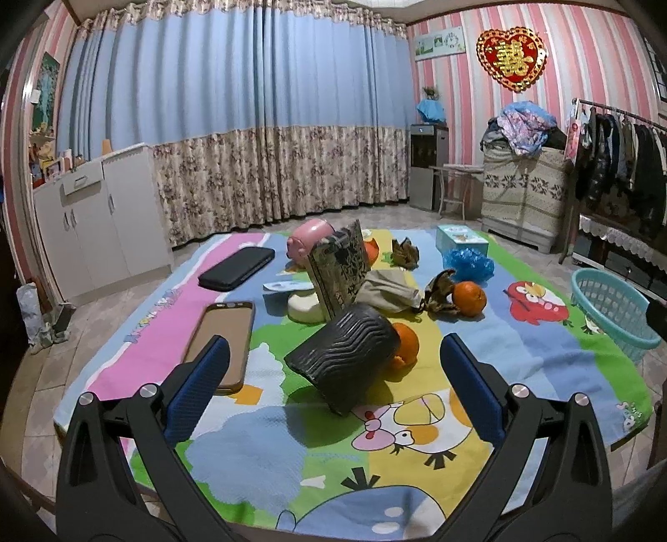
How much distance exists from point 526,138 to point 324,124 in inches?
75.56

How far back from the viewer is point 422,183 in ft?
9.159

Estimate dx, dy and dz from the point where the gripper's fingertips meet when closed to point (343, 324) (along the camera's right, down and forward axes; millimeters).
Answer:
(8, 8, 53)

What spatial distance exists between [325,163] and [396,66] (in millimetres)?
1654

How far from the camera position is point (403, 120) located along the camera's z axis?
2746 mm

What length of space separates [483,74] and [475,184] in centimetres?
131.0

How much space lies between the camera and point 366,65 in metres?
2.267

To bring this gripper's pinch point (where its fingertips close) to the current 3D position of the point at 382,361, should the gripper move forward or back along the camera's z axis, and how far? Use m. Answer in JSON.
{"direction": "forward", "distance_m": 0.048}

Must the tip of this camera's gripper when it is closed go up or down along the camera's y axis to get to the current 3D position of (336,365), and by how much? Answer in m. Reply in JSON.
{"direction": "down", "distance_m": 0.031}

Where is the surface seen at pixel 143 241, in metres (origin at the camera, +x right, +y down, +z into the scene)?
(-1.254, -0.157, 1.356)

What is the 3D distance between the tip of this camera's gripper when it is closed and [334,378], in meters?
0.046

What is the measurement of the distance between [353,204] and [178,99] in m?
2.173

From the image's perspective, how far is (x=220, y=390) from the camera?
0.205 m

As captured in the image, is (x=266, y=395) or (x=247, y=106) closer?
(x=266, y=395)

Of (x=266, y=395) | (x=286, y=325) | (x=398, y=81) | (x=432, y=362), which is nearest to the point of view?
(x=266, y=395)

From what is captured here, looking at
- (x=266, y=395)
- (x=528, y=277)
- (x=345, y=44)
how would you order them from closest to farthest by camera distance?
(x=266, y=395) → (x=528, y=277) → (x=345, y=44)

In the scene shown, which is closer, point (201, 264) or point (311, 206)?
point (201, 264)

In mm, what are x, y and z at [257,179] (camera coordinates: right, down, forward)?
(-706, -794, 2219)

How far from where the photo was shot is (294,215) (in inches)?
105.22

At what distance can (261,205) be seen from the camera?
92.31 inches

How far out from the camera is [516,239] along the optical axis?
1.820 metres

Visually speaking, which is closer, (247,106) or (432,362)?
(432,362)

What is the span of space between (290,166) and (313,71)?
1057 mm

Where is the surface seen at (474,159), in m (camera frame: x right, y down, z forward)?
(1.564, -1.168, 2.385)

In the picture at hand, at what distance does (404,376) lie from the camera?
8.68 inches

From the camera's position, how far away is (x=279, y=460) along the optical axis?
0.454 feet

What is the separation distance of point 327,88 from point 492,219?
2.072 meters
